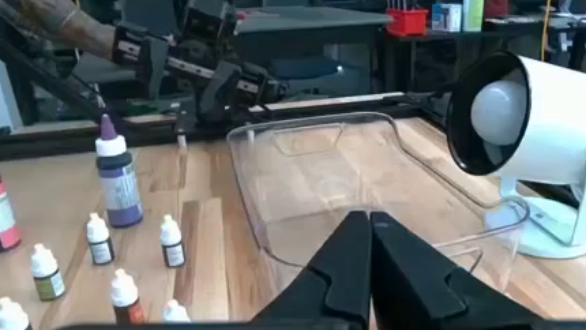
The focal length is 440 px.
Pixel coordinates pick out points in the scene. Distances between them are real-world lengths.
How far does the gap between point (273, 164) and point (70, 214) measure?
0.840 ft

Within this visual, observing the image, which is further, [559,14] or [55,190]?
[559,14]

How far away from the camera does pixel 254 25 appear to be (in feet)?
3.407

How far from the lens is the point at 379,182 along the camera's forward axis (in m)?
0.560

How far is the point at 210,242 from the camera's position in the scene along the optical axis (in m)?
0.455

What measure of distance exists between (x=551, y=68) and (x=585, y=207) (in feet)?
0.408

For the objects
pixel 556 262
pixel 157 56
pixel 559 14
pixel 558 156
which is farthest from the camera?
pixel 559 14

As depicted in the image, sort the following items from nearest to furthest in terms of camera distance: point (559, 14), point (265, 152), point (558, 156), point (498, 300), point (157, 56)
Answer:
point (498, 300) → point (558, 156) → point (157, 56) → point (265, 152) → point (559, 14)

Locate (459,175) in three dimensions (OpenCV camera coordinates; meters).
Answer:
(0.218, 0.013, 0.562)

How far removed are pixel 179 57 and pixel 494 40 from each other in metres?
2.460

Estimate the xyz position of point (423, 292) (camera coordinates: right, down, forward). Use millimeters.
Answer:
(20, 19, 65)

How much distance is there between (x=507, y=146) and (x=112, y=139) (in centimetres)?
37.8

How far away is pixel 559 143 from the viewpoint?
13.12 inches

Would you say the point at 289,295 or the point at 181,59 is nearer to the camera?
the point at 289,295

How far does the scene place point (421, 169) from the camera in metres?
0.589

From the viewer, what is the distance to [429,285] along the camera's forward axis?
6.7 cm

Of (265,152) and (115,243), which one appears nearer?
(115,243)

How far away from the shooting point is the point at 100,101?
73.7cm

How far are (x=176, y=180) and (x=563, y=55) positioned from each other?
3087 mm

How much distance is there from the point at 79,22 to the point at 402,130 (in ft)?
1.647

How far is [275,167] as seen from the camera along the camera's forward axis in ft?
2.034

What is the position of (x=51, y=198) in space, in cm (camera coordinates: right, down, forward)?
(-29.5, 4.0, 56.7)

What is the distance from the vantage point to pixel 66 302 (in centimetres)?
38.3
